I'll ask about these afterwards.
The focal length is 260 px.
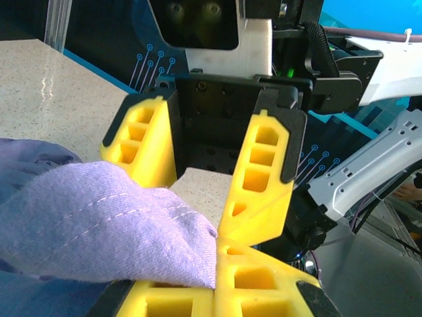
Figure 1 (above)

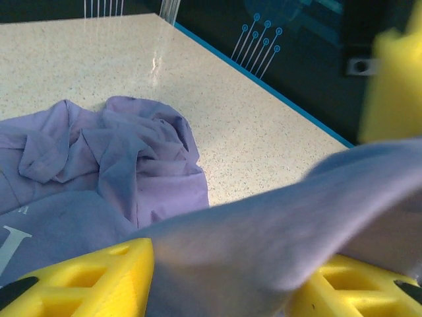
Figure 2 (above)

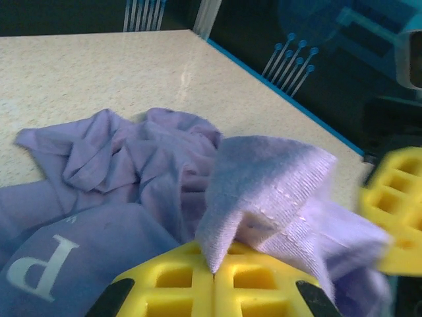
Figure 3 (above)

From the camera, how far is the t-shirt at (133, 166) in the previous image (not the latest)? 0.287 metres
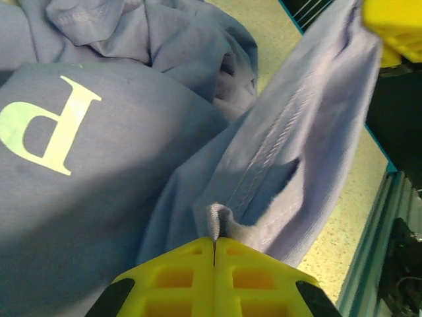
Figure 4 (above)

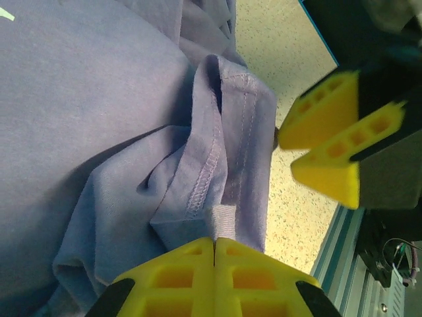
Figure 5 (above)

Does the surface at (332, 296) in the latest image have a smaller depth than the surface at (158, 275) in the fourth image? no
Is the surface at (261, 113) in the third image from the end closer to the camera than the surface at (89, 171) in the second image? no
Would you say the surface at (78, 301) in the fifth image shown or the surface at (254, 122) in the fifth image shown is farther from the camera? the surface at (254, 122) in the fifth image shown
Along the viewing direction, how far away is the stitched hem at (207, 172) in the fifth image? 0.154 metres
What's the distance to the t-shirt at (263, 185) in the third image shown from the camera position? 0.069 metres
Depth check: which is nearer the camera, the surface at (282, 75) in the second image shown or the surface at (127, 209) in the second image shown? the surface at (127, 209) in the second image shown
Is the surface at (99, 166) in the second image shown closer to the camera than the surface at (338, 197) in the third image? yes
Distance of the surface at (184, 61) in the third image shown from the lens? 0.639 metres
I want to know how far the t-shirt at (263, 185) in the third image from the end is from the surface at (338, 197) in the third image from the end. 0.474 metres
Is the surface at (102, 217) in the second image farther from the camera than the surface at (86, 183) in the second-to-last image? yes
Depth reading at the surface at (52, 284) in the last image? 0.110 metres
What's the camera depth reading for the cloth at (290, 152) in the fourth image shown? 0.127 metres
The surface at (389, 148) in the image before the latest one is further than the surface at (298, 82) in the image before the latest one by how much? 0.490 metres
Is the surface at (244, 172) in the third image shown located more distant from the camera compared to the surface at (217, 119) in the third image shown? no
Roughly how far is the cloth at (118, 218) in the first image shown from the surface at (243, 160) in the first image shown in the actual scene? 0.063 metres
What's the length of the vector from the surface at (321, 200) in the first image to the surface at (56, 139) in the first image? 0.469 metres
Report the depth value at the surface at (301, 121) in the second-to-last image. 0.131 metres
